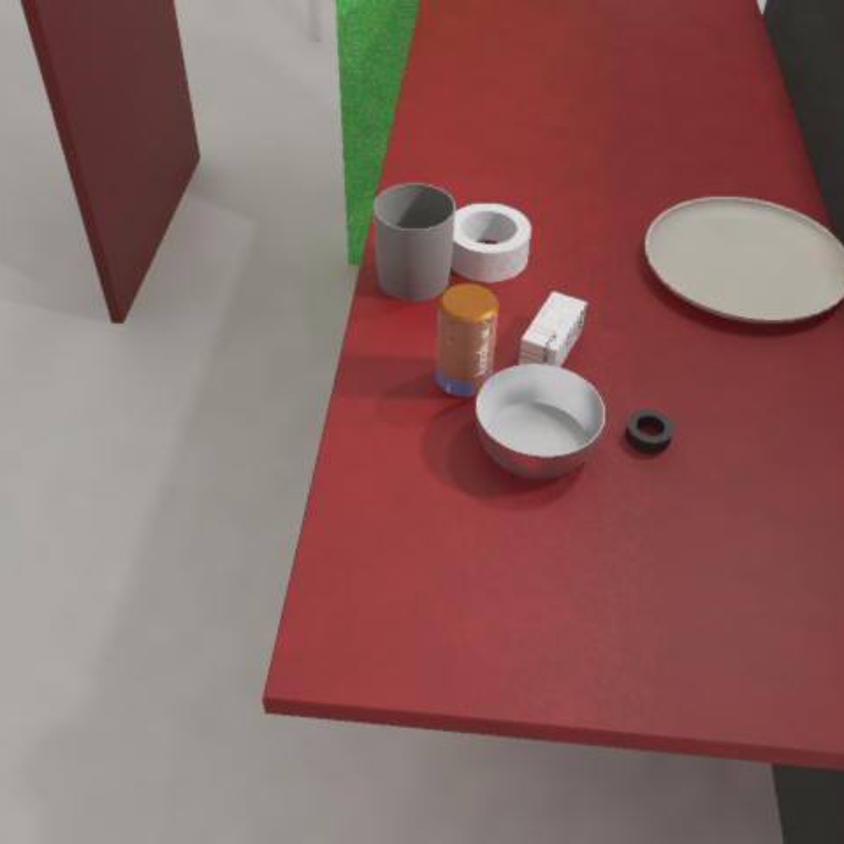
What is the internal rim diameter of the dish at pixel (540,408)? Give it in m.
0.14

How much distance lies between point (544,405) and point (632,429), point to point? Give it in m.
0.10

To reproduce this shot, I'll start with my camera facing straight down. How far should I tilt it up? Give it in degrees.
44

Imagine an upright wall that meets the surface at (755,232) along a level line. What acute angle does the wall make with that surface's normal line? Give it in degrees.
0

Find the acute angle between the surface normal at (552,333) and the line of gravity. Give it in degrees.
1

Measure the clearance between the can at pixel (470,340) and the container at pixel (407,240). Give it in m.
0.12

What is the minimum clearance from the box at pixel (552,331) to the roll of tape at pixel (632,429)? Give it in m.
0.11

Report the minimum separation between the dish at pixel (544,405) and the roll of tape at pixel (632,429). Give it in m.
0.04

